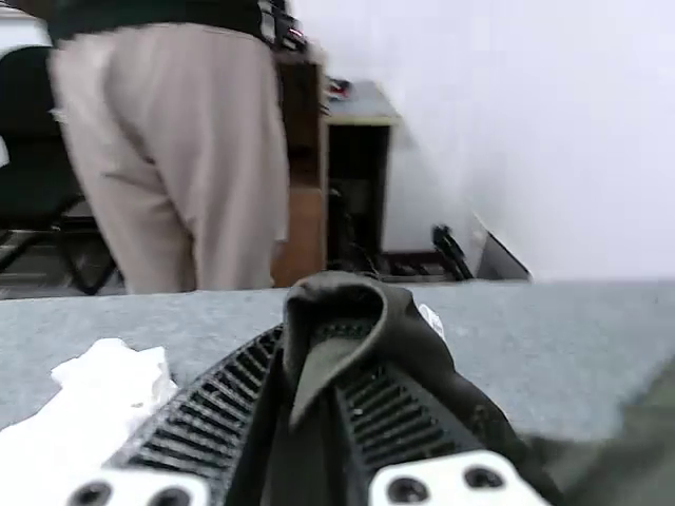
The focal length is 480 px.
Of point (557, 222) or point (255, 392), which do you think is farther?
point (557, 222)

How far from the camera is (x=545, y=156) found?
102.0cm

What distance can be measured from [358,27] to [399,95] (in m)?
0.223

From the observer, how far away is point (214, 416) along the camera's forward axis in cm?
9.3

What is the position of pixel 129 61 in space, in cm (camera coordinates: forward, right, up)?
(66.1, -27.0, 25.8)

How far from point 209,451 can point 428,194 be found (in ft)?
4.827

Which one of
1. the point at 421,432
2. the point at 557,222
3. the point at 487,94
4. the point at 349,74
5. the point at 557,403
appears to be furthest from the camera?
the point at 349,74

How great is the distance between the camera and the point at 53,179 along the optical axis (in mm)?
1230

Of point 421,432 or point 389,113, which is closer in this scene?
point 421,432

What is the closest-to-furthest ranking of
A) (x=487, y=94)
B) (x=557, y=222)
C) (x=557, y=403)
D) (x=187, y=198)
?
(x=557, y=403), (x=187, y=198), (x=557, y=222), (x=487, y=94)

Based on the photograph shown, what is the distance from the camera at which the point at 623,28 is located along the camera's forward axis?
31.14 inches

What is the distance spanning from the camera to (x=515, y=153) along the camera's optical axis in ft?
3.693

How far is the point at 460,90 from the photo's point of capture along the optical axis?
129.8 cm

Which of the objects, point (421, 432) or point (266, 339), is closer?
point (421, 432)

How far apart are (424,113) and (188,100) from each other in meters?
0.889

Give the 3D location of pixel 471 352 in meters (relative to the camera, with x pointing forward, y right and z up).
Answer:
(0.541, 0.164, -0.116)

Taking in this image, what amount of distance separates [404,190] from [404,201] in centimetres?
3.8

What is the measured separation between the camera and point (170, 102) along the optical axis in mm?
686

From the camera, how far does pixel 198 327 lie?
0.526 m

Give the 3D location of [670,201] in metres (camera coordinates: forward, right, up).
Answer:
(0.736, 0.526, 0.073)

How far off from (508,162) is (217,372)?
3.841 ft

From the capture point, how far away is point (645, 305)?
58.2 centimetres

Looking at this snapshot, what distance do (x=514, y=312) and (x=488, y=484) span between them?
1.826 feet
